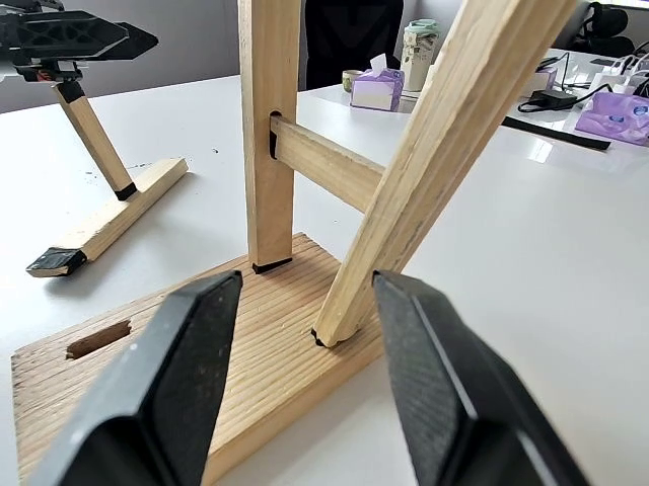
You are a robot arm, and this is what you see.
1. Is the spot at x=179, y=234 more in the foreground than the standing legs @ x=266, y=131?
no
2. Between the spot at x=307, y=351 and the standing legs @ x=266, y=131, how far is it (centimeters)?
14.1 cm
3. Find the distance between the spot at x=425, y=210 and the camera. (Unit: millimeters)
125 mm
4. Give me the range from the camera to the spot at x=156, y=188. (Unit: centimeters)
36.4 cm
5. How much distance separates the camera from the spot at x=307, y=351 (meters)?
0.189 m
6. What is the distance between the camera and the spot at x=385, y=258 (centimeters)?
14.3 cm
